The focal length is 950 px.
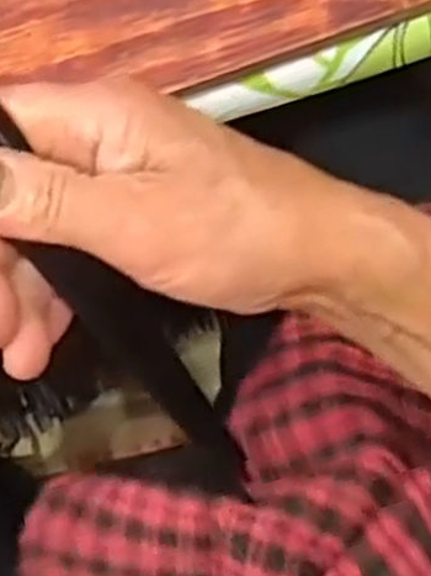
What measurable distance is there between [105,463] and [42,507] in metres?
0.648

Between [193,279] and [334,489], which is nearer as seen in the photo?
[193,279]

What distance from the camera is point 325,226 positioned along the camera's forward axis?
282mm

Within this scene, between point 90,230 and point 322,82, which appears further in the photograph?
point 322,82

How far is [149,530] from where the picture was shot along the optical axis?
1.387ft

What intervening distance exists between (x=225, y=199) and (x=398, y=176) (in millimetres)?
243

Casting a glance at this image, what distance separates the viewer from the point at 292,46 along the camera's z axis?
0.379 metres

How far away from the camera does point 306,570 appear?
1.280ft

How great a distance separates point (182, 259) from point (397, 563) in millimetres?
161

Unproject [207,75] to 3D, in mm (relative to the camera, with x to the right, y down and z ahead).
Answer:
(-3, -84, 372)

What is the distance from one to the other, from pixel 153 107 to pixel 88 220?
0.128 ft

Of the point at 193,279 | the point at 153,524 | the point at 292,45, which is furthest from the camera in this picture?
the point at 153,524

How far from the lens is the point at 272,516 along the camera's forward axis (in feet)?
1.279

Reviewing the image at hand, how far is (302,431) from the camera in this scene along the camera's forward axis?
434mm

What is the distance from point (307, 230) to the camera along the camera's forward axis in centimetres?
28.1

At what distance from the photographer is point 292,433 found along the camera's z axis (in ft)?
1.429

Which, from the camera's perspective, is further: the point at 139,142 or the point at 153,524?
the point at 153,524

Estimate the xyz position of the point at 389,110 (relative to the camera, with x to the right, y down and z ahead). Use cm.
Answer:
(9.1, -9.3, 49.5)

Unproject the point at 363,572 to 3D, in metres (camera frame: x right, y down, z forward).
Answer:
(0.054, 0.102, 0.366)

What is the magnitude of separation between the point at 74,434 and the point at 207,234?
84.9 centimetres

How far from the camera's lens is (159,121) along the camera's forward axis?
0.280 m

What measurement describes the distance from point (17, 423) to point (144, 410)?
0.464 feet

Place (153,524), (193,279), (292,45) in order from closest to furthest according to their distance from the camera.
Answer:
(193,279) → (292,45) → (153,524)
